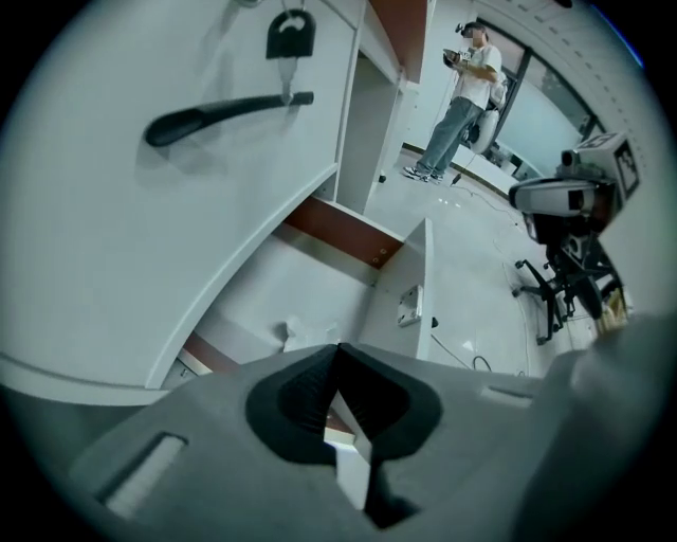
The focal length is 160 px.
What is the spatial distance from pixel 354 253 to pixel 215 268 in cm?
27.0

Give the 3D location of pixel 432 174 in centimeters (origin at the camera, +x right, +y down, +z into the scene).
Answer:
(98.8, -100.1, 141.4)

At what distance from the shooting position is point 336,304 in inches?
11.26

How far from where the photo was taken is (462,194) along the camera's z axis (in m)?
1.396

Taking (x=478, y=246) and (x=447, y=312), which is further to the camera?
(x=478, y=246)

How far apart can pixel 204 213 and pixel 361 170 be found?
2.423 feet

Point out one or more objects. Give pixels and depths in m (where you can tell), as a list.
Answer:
- black handle (229, 111)
- drawer (418, 301): 0.141 m
- tripod rig (567, 211)
- standing person (457, 100)

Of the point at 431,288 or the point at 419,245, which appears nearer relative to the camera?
the point at 431,288

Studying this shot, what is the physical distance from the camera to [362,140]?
55.3cm

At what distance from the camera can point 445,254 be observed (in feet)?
2.623

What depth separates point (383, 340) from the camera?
0.586 ft

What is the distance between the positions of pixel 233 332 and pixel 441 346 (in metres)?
0.668

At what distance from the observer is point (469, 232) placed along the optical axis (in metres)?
0.978

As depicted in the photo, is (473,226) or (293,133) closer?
(293,133)

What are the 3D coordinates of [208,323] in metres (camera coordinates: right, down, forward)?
(-0.220, 0.093, 0.219)

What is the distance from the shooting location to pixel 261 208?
11.7cm

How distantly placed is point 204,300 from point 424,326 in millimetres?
175

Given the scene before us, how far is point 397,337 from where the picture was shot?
0.156m
